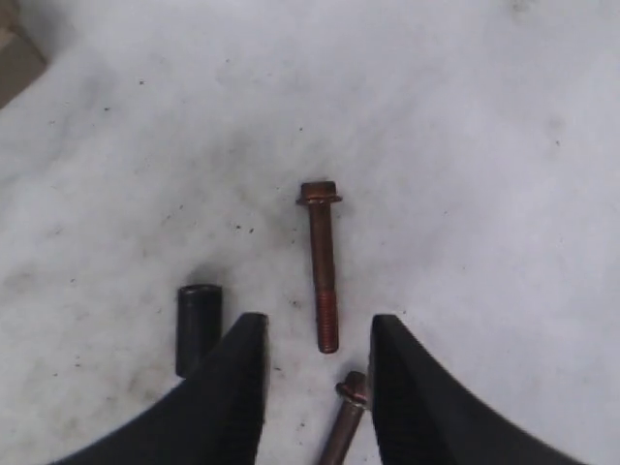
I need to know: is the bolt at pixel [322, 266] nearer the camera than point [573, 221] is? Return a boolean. True
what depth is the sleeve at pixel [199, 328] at 18.1 cm.
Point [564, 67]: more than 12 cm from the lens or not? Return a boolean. True
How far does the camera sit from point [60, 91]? 18.5 cm.
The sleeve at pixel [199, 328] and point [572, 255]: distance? 18.0 cm.
